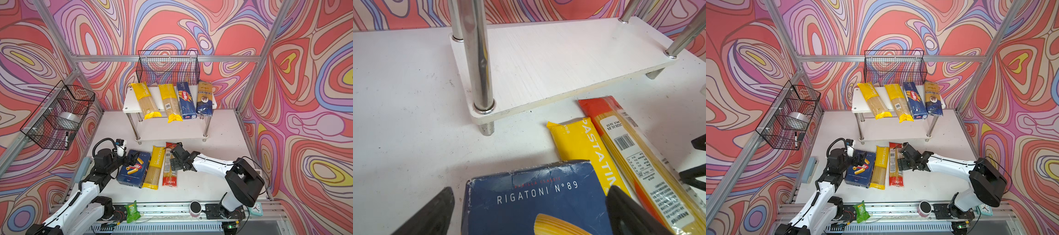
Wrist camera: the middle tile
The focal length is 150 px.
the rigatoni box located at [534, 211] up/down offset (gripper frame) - Down by 6 cm
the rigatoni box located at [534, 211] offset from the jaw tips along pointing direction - 3 cm
